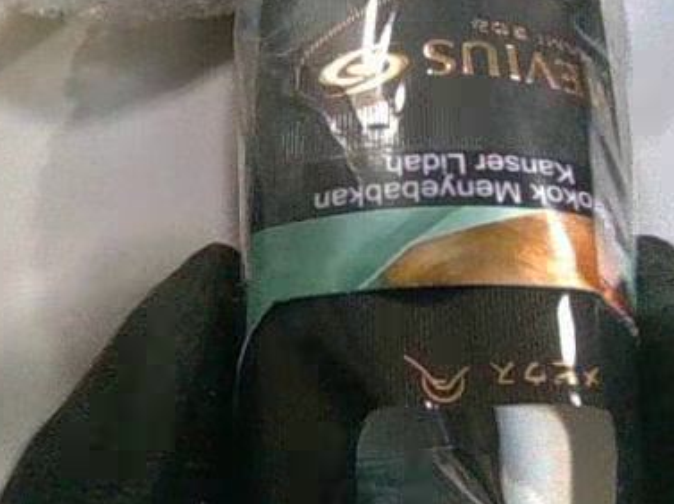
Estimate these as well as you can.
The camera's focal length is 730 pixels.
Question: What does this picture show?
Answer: A mostly black cigarette pack with a green and orange band, seen upside down between two dark gripper fingers over a pale surface.

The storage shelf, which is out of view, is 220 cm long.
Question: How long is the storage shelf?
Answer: The storage shelf is 220 cm long.

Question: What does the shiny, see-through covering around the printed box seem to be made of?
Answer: It seems to be made of thin clear plastic.

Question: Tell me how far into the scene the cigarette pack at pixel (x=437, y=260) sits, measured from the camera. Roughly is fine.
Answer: ~7 cm

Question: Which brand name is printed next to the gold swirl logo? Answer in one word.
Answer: Mevius

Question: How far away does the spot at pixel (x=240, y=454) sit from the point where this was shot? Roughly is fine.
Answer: ~8 cm

